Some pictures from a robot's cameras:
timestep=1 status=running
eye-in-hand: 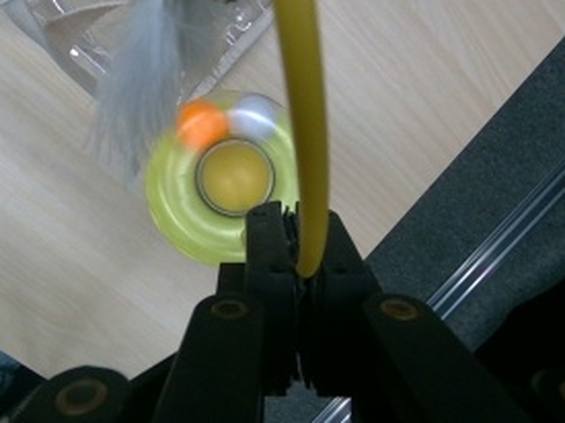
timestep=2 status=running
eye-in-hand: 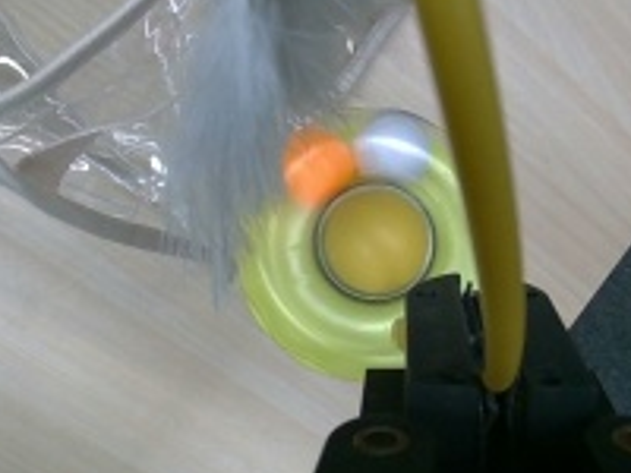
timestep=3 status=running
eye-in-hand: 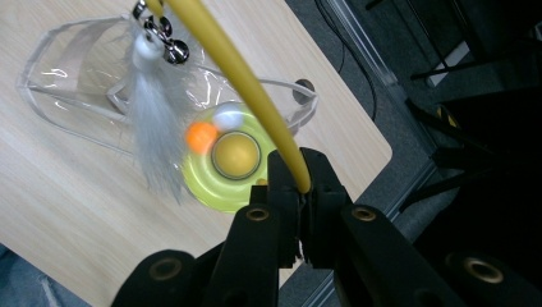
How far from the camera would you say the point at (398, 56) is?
Approx. 138 cm

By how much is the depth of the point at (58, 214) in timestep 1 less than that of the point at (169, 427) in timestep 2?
7 cm

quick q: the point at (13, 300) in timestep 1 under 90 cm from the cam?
Yes

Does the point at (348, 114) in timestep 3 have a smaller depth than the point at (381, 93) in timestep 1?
No

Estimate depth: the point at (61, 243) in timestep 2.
Approx. 42 cm

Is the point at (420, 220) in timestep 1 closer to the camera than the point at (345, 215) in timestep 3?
No

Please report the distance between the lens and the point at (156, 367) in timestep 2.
Approx. 44 cm

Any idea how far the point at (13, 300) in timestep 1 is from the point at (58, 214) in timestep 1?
Approx. 9 cm

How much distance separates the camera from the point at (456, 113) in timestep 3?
Approx. 145 cm

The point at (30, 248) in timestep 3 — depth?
Approx. 41 cm

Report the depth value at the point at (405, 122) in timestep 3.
Approx. 142 cm

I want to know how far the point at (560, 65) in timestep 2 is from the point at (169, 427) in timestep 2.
Approx. 34 cm

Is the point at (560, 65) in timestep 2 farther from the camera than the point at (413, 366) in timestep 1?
Yes

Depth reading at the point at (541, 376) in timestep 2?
Approx. 8 cm

